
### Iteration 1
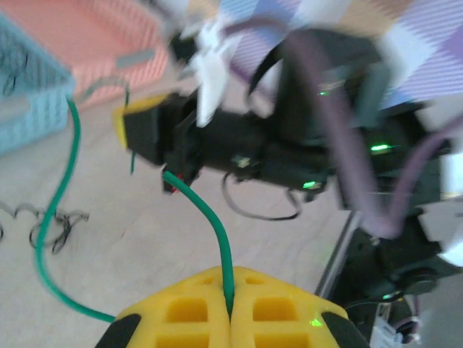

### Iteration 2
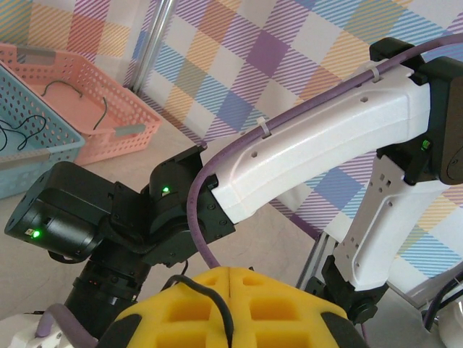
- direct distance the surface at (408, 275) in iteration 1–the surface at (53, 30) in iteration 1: 66.9 cm
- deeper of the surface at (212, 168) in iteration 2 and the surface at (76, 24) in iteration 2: the surface at (76, 24) in iteration 2
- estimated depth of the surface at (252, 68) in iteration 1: 71.0 cm
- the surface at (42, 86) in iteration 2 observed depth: 63.7 cm
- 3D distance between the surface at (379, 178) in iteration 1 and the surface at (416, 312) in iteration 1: 35.3 cm
